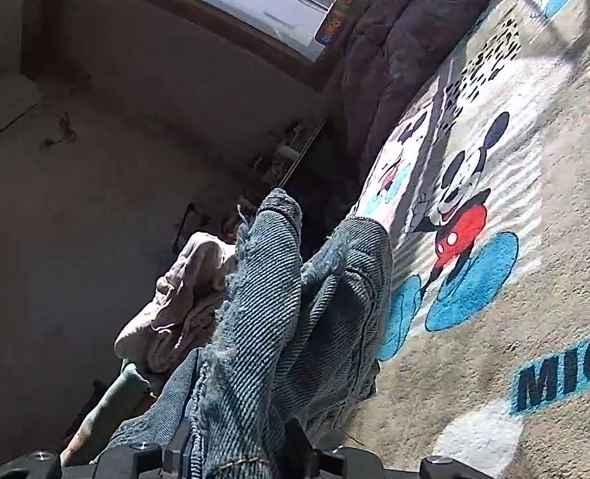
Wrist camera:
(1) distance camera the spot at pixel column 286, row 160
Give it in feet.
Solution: 6.6
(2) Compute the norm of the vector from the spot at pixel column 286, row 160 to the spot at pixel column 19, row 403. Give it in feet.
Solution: 4.8
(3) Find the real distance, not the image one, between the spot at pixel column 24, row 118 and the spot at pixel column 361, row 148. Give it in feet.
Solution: 5.7
